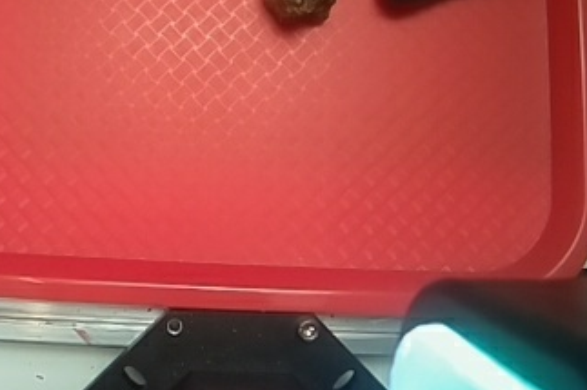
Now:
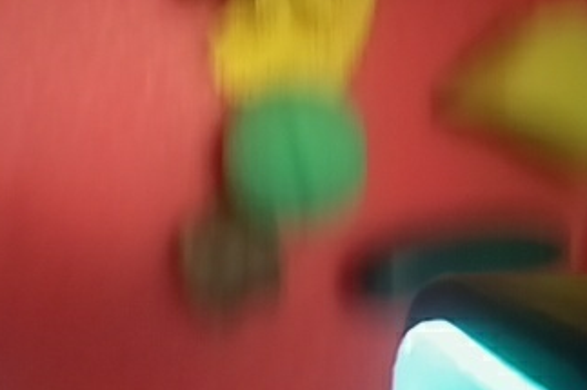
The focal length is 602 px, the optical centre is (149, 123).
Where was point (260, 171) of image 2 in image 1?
out of view
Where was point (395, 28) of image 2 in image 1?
out of view
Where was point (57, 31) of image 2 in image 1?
out of view
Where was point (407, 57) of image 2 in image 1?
out of view
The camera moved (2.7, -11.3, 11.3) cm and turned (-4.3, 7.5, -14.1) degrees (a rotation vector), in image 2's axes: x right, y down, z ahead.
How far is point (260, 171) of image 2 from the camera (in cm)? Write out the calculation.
Match in image 1: out of view, so can't triangulate
Depth ≈ 17.9 cm
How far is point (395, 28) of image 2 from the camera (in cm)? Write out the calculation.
Match in image 1: out of view, so can't triangulate
Depth ≈ 20.7 cm
